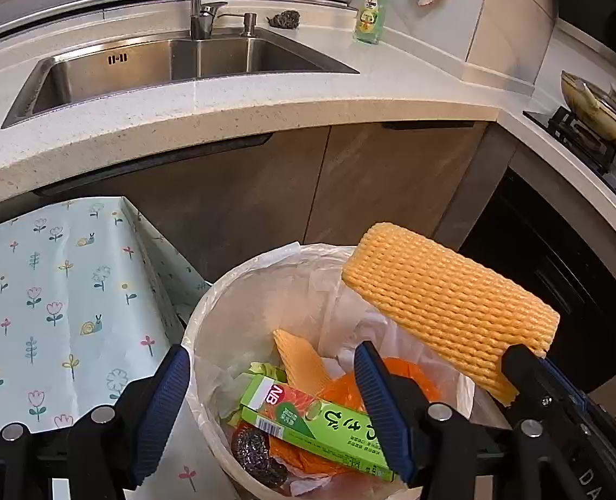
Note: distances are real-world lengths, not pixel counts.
Operator: Measure the straight-line distance from the point at (63,436) to the point at (256,92).
Robot: I get 0.411 m.
Operator: The point at (520,207) — depth?
Robot: Roughly 0.716 m from the viewpoint.
Operator: Please determine how far apart the point at (431,25) and the point at (315,122) are.
Robot: The distance is about 0.639 m.
Operator: Estimate depth: the point at (63,436).
Robot: The point at (63,436) sits about 0.060 m away.
Operator: Which is closer to where the photo was taken from, the point at (54,63) or the point at (256,92)?
Robot: Looks like the point at (256,92).
Operator: Relative to the camera, is the point at (315,122) farther off than the point at (431,25)? True or false?
Robot: false
